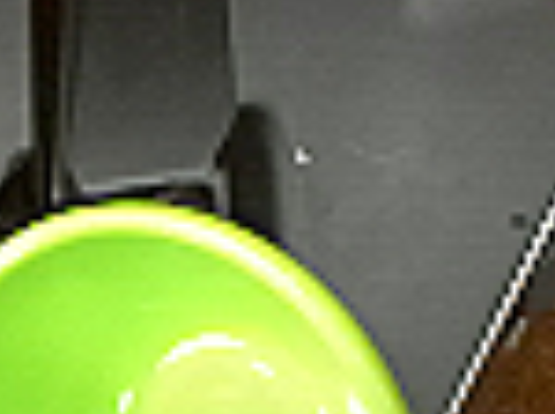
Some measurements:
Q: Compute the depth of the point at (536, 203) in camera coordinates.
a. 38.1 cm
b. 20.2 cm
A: a.
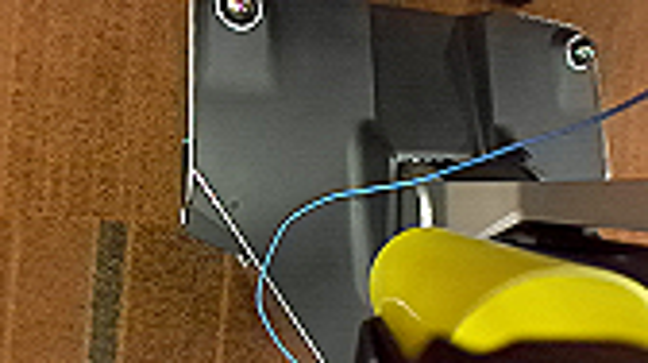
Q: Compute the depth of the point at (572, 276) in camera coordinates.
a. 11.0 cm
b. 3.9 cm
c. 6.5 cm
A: a.
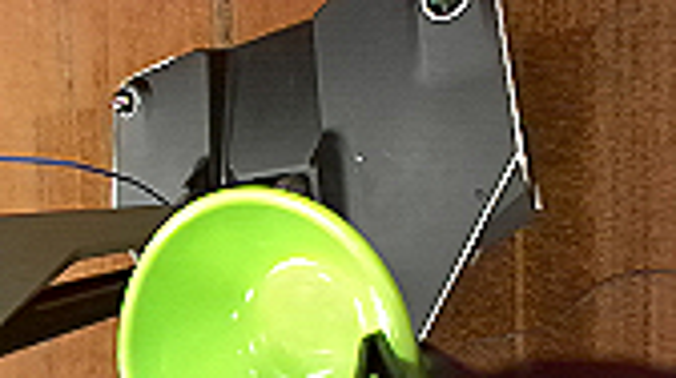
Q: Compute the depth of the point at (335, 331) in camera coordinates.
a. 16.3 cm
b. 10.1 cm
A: a.
